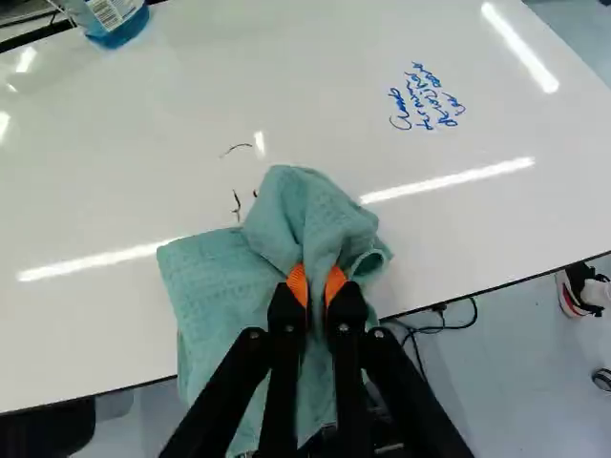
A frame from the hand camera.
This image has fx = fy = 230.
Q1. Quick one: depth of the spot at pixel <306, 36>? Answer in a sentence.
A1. It's 13.1 inches away.

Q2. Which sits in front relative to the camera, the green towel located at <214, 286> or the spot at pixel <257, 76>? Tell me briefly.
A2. The green towel located at <214, 286>.

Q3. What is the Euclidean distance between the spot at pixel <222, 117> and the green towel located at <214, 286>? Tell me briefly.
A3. Roughly 9.0 inches.

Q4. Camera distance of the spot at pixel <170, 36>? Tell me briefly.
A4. Somewhere near 13.8 inches.

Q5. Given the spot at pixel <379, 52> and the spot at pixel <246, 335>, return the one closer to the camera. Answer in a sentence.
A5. The closer one is the spot at pixel <246, 335>.

